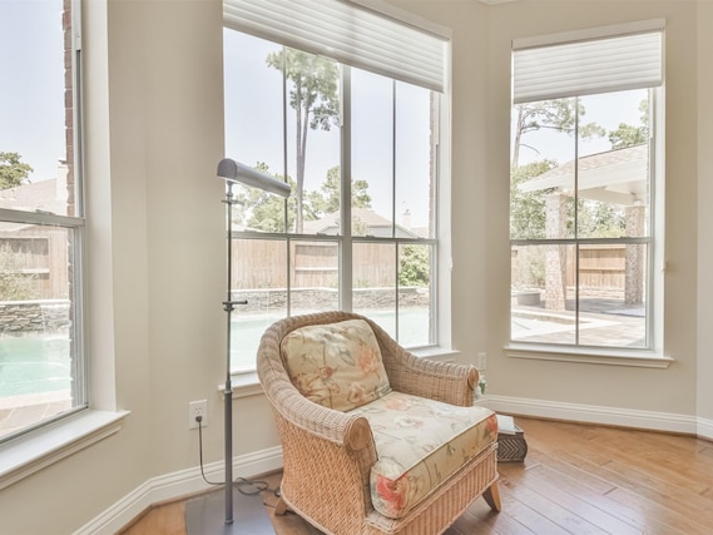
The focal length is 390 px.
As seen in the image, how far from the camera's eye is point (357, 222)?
2.47 m

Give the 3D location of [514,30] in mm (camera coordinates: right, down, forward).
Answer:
(1124, -1695, 2870)

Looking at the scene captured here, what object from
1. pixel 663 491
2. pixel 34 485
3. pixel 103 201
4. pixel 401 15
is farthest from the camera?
pixel 401 15

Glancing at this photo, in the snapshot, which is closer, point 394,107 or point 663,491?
point 663,491

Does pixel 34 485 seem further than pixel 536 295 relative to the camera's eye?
No

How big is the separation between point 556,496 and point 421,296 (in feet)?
4.38

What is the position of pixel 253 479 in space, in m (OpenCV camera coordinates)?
(-0.53, 1.09, 2.00)

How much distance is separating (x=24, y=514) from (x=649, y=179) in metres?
3.69

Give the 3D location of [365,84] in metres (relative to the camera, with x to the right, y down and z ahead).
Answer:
(0.05, -1.15, 2.48)

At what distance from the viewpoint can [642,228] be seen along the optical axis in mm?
2762

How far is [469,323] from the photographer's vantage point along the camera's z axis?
9.39 ft

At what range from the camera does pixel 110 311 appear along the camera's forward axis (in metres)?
1.58

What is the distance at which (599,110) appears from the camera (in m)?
2.82

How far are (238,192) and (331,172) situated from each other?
588 mm

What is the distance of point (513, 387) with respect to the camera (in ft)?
9.61

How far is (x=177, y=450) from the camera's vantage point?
1.81 m

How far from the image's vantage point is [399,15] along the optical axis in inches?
98.1

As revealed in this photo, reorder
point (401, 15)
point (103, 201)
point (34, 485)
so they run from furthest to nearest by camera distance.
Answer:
1. point (401, 15)
2. point (103, 201)
3. point (34, 485)

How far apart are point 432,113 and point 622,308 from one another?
6.23ft

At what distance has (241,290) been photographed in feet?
6.82

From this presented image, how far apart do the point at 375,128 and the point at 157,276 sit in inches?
62.8

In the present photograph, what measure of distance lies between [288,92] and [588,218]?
2.20 m

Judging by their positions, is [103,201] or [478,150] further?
[478,150]
